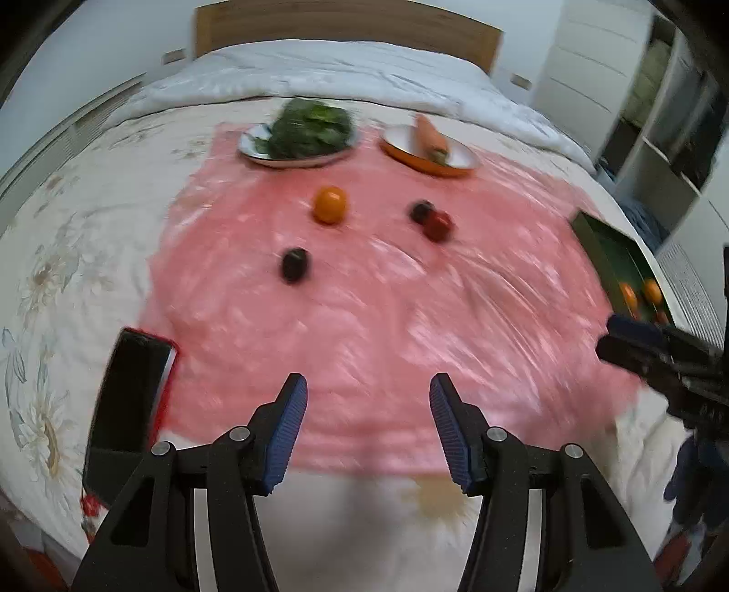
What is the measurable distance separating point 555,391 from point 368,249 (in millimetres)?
221

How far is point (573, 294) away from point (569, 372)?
0.11 metres

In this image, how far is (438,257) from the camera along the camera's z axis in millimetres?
272

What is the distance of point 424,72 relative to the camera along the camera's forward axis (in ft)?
2.94

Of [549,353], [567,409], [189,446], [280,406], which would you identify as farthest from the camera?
[549,353]

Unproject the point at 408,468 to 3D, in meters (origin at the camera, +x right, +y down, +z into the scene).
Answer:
(0.028, 0.105, 0.160)

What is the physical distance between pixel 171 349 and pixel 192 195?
0.20 metres

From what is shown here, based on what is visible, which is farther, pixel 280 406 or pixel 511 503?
pixel 280 406

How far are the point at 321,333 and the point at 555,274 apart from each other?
0.28 metres

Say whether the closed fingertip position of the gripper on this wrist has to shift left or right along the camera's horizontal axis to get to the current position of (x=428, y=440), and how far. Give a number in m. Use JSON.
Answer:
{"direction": "right", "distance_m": 0.042}

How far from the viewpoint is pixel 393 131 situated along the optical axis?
42.9cm

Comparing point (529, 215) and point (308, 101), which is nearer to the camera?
point (308, 101)

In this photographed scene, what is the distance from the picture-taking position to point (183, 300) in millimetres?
189

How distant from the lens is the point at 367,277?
0.798ft

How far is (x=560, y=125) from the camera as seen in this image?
1.22m

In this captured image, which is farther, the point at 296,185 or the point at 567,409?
the point at 296,185

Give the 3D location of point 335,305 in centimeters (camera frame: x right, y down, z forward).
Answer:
(-2.4, -0.1, 22.2)

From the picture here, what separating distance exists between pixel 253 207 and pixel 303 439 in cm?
23.1

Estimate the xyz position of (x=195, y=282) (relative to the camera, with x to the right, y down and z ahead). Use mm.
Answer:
(-140, -21, 200)

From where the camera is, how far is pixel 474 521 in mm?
142

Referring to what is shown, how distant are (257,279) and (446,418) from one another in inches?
7.29

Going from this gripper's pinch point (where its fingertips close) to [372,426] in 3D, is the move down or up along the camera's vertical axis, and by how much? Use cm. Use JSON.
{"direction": "down", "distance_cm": 4.4}

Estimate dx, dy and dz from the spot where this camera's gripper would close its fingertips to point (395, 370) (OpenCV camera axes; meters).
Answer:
(0.021, 0.011, 0.068)

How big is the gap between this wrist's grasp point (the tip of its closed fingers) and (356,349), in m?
0.07

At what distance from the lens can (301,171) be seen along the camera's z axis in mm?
328

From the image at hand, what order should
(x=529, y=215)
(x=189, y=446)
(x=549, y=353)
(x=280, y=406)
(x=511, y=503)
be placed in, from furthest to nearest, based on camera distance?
(x=529, y=215) → (x=549, y=353) → (x=189, y=446) → (x=280, y=406) → (x=511, y=503)

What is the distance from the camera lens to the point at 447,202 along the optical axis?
33.6 centimetres
